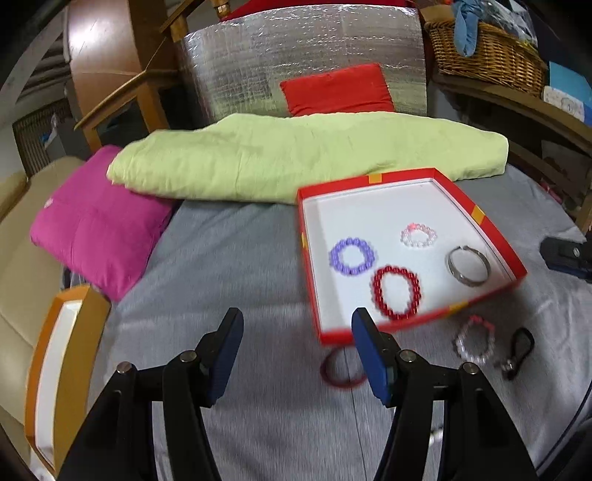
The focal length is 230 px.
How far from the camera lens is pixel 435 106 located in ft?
2.439

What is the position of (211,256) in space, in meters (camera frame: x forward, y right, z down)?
(0.334, -0.130, 0.004)

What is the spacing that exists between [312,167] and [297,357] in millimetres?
296

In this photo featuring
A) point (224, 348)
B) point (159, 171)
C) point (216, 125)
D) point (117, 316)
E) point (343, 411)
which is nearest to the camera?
point (224, 348)

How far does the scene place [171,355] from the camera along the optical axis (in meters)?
0.221

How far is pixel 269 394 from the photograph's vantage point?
17.8 cm

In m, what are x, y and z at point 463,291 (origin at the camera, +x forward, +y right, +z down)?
(0.202, 0.188, 0.042)

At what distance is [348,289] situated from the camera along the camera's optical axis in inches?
9.56

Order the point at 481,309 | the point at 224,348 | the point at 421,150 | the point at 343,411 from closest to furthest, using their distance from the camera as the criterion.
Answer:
the point at 224,348
the point at 343,411
the point at 481,309
the point at 421,150

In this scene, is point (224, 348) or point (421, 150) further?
point (421, 150)

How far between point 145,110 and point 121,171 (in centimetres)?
47.9

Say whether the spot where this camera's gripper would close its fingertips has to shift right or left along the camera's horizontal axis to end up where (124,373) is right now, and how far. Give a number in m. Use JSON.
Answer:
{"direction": "left", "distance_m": 0.063}

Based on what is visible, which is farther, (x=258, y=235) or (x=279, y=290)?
(x=258, y=235)

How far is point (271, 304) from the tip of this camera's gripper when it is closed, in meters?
0.128

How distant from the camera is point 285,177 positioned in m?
0.360

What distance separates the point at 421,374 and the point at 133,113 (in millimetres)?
999

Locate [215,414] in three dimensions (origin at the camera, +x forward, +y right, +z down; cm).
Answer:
(16.6, -7.5, 15.2)

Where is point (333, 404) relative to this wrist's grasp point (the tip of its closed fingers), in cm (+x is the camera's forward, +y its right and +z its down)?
(3.1, 3.3, 9.4)

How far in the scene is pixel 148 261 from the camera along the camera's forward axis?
0.362 metres

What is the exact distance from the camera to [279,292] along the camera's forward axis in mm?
264

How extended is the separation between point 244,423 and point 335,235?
0.255m

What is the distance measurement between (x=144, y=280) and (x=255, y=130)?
16.01 inches

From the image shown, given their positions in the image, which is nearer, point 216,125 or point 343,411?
point 343,411

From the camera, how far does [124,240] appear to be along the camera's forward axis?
1.091ft

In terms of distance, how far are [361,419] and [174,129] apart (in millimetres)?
987

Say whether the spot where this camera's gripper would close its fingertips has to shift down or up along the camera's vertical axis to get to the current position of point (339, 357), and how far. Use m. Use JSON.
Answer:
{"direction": "down", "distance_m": 0.062}

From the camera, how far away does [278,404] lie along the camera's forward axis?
0.170 meters
